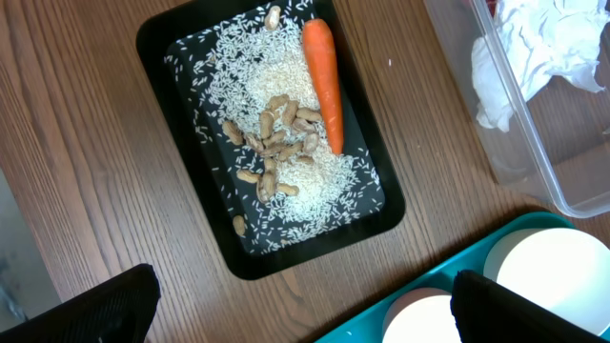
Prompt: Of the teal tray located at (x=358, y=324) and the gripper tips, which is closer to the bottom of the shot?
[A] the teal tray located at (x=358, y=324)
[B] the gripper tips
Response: [A] the teal tray located at (x=358, y=324)

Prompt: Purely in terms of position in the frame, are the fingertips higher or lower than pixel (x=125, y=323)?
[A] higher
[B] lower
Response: [A] higher

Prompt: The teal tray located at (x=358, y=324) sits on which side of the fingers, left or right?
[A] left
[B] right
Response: [B] right

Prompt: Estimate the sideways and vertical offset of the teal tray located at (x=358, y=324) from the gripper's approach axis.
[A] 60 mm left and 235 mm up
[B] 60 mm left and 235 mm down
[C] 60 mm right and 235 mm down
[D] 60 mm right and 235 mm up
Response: [C] 60 mm right and 235 mm down

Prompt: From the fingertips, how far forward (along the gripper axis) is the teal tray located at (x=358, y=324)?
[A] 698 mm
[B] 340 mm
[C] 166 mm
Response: [C] 166 mm

